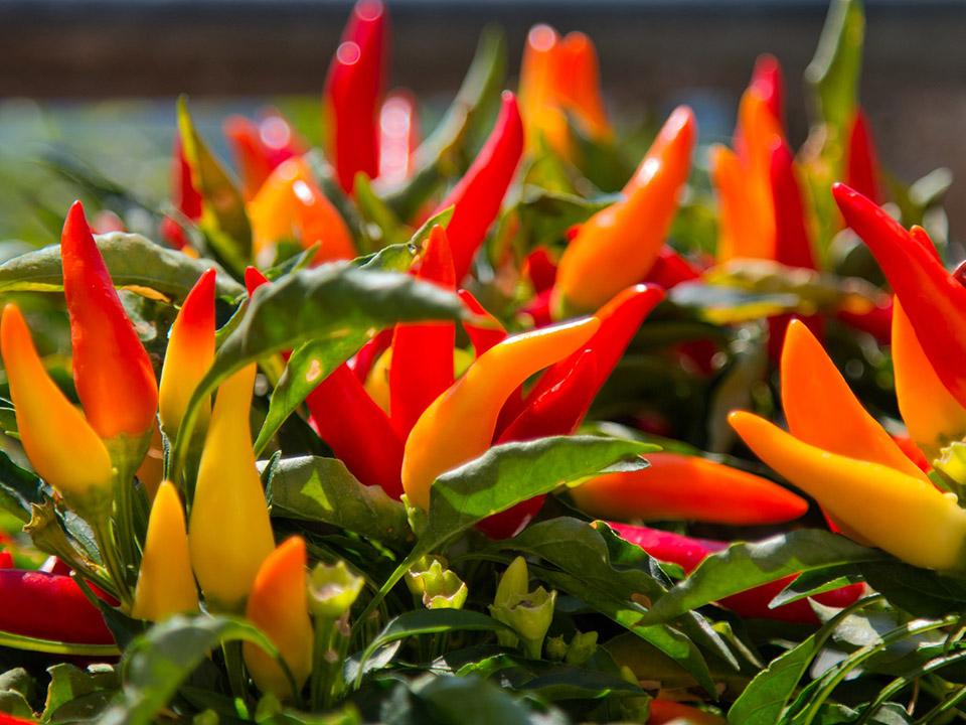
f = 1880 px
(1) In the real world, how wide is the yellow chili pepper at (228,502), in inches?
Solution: 0.4 inches
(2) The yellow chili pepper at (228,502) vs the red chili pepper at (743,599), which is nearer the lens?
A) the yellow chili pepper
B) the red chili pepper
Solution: A)
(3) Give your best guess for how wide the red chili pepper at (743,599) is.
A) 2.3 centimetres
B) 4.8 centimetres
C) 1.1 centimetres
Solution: C)
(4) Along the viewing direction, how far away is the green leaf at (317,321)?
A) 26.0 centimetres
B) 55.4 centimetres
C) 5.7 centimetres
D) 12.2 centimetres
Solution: A)
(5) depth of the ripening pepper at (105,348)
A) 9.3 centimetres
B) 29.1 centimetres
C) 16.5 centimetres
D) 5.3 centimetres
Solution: B)
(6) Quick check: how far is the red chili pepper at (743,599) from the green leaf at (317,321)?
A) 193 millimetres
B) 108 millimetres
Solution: B)
